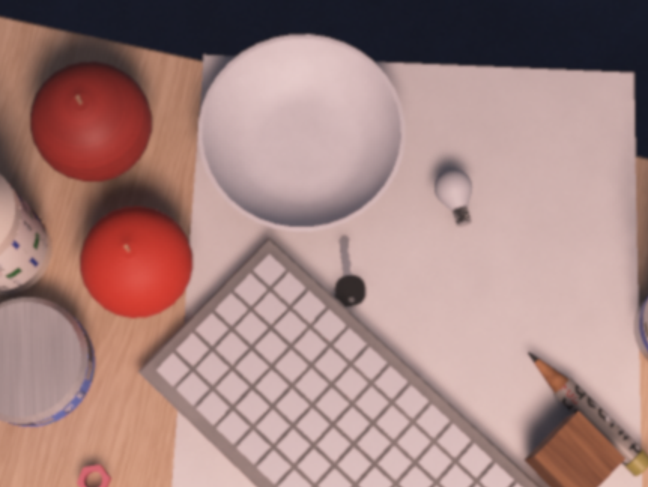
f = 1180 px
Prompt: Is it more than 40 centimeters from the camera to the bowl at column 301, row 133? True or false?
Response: true

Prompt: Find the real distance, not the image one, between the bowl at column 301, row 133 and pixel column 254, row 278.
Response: 11.6 centimeters

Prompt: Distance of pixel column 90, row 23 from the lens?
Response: 183.7 centimeters

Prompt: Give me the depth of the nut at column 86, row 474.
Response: 79.4 centimeters

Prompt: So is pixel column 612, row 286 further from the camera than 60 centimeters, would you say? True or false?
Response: true

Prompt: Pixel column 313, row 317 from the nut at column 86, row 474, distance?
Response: 18.5 centimeters

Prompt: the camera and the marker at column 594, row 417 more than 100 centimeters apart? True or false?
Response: false

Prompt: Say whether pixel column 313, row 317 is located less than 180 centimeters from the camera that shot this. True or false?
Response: true

